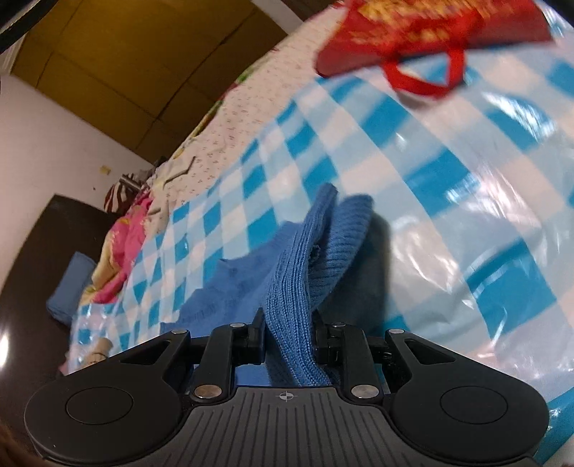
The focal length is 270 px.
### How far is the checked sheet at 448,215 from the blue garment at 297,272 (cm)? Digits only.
13.7

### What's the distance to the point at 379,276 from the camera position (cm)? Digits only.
20.8

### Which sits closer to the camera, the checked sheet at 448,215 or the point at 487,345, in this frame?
point at 487,345

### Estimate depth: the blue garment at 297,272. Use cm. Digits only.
13.1

